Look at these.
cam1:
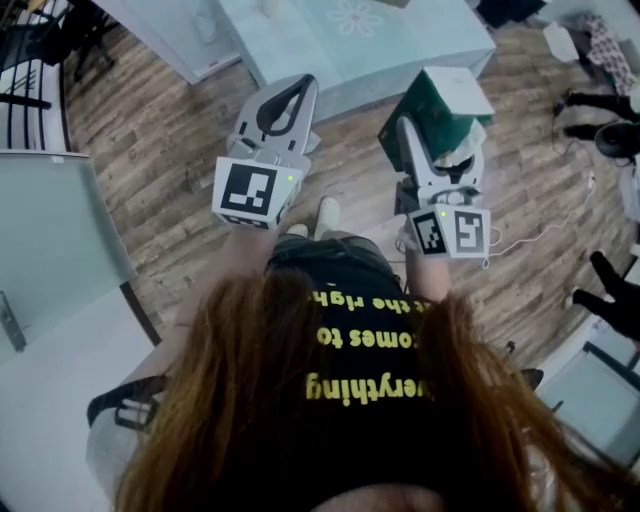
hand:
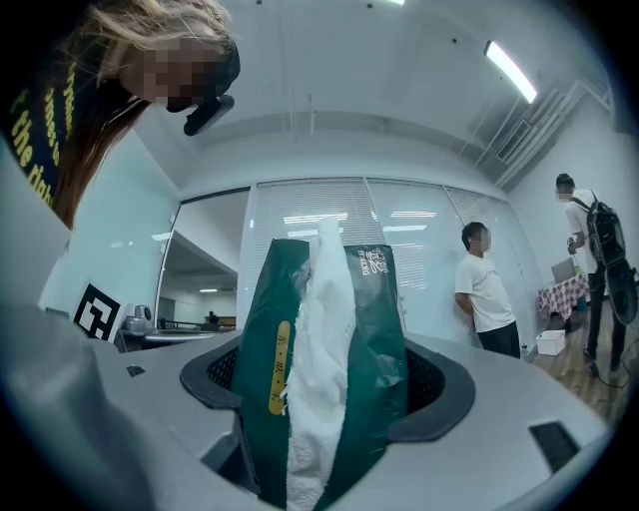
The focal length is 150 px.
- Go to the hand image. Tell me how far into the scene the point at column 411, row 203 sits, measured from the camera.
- 1.33 metres
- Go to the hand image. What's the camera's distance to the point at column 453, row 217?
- 1.30 metres
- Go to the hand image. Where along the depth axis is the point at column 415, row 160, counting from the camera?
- 1.65 metres
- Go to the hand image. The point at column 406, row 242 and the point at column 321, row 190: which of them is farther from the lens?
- the point at column 321, row 190
